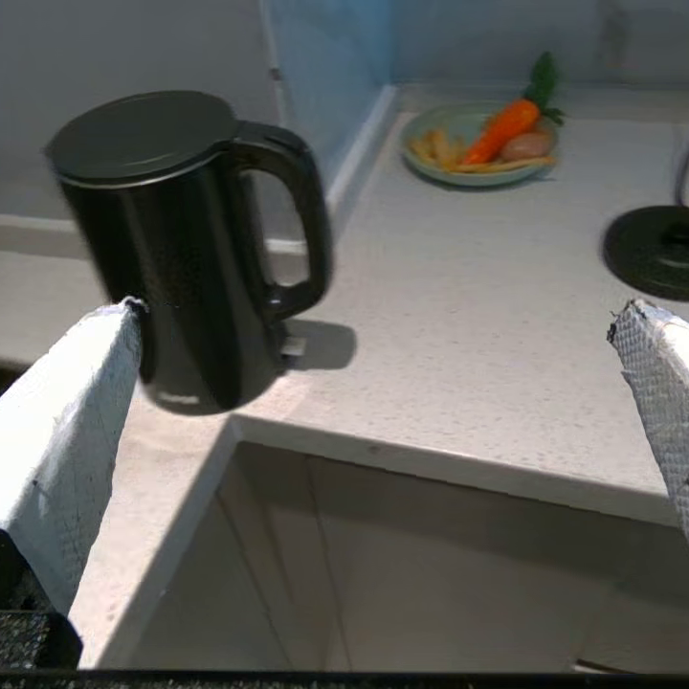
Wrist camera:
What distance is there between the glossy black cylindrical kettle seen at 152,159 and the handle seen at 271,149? 77 millimetres
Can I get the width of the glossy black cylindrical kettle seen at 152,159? 175 millimetres
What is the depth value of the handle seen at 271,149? 402 millimetres
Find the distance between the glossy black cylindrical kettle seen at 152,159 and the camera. 398 millimetres
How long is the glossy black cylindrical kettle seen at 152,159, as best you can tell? 249 millimetres
